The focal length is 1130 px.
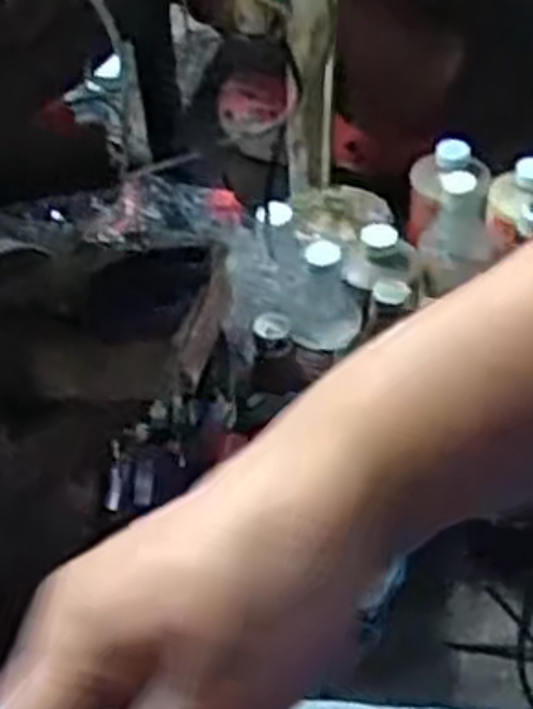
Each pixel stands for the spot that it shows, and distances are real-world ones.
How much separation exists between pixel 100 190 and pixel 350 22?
453mm

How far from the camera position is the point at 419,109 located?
120.2cm

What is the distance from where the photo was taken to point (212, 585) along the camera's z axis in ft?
0.843

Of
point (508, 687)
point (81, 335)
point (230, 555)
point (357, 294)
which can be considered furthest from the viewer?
point (357, 294)

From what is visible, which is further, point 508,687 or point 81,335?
point 508,687

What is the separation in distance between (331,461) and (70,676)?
0.079 metres

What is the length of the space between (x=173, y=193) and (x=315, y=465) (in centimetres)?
53.1

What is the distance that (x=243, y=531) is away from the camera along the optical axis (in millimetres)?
263

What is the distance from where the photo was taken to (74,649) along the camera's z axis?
0.257 m

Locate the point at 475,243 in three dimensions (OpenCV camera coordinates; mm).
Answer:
(189, -100, 1044)

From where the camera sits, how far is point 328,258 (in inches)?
36.59

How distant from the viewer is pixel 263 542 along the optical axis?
26.1cm

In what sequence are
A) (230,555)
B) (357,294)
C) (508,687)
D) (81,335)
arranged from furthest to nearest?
(357,294)
(508,687)
(81,335)
(230,555)

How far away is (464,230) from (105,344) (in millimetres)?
474

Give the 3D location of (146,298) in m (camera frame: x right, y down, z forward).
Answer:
(-0.071, -0.032, 0.667)

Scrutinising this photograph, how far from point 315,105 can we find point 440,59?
13.3 cm

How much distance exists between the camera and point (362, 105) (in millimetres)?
1208

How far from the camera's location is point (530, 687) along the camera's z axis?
2.772ft

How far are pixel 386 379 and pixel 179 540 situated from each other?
6.4 centimetres

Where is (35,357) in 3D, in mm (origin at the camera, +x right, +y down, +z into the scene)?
(-135, 2, 661)

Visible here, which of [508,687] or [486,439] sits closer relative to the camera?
[486,439]

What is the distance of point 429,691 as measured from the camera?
82.6 centimetres
